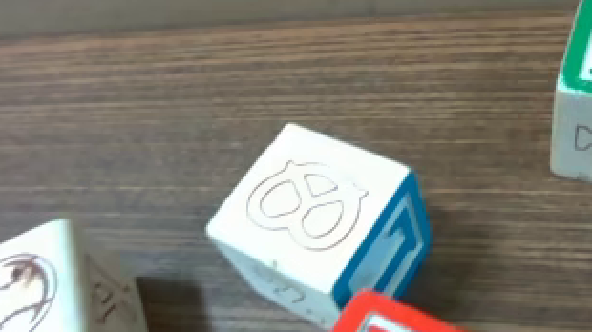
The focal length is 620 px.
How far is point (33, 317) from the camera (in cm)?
11.5
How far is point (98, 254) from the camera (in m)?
0.13
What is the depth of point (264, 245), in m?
0.11
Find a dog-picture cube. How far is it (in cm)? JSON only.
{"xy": [316, 229], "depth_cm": 11.3}
